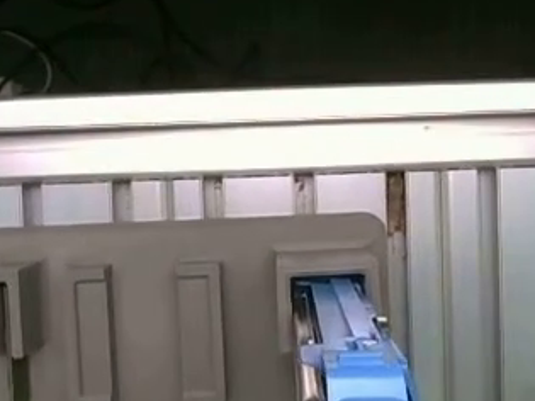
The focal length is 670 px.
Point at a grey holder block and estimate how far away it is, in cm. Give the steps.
Position in the image: (196, 277)
Endpoints: (179, 334), (223, 333)
Size in pixels = sqrt((223 - 179)^2 + (334 - 333)^2) = 44 px
Real size: about 1.9 cm
Depth = focal length * real size / size in pixels = 670 * 1.9 / 44 = 28.9 cm
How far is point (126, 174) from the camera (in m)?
0.29
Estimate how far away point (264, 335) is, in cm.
28.5
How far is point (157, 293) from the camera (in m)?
0.28
